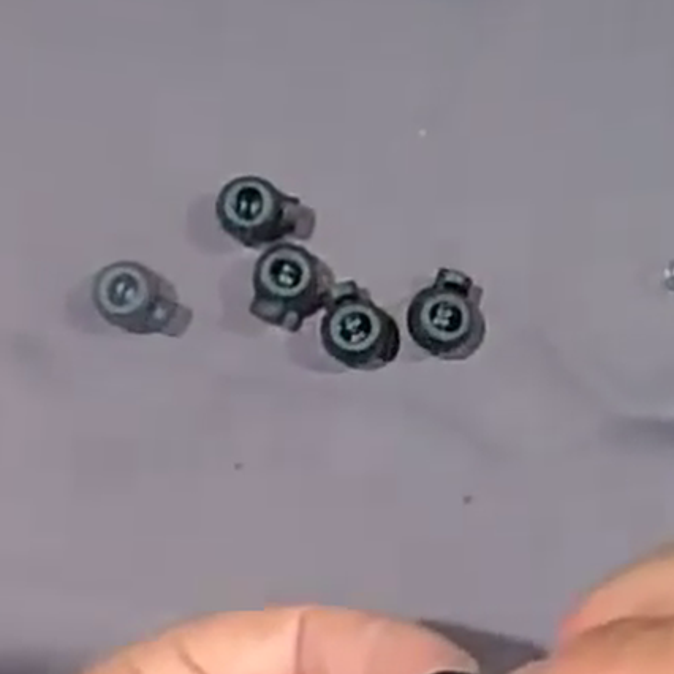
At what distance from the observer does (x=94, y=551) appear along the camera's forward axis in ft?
1.004

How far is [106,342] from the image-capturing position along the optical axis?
12.12 inches

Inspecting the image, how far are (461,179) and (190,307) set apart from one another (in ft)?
0.248

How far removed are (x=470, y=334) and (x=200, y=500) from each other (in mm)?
77

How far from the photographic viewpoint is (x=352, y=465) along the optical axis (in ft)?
1.024

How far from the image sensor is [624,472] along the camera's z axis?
12.20 inches

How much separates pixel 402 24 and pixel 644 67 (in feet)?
0.203

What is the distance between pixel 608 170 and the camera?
314 mm

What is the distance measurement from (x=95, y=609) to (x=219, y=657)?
0.078 metres

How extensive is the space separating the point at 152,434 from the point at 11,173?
73 mm

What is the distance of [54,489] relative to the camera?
30.6 centimetres

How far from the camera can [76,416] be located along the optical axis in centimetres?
30.7

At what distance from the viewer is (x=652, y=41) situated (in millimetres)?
314

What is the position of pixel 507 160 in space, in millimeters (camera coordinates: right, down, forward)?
(43, -45, 319)

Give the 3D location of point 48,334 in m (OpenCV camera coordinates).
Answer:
(-0.070, -0.001, 0.308)

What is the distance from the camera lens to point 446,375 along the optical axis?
31.5 cm

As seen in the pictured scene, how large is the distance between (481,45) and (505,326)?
0.072 m

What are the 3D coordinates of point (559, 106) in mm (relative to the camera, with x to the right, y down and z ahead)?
(56, -58, 317)
